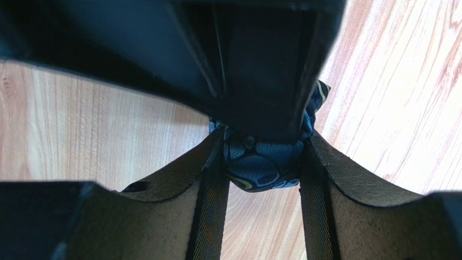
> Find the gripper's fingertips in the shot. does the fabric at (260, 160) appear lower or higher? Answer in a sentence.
The fabric at (260, 160) is lower in the shot.
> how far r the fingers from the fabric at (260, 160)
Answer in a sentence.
Measured from the fingertips, the fabric at (260, 160) is 1.3 inches away.
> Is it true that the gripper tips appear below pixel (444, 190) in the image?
No.
